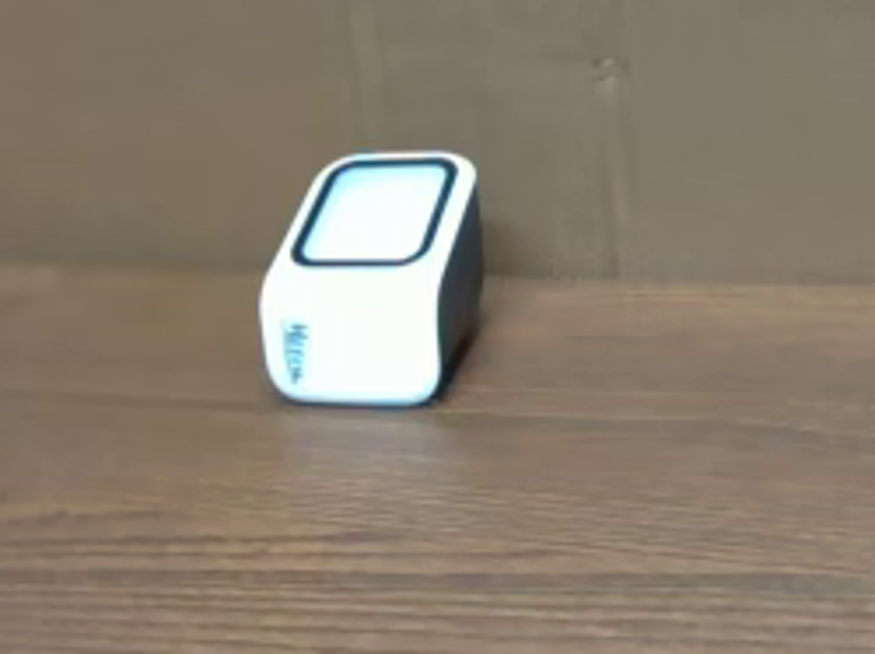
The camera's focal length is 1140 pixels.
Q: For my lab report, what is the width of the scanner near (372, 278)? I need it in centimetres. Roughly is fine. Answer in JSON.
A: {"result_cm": 11}
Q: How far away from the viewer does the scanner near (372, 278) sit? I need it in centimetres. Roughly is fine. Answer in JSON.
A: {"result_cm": 53}
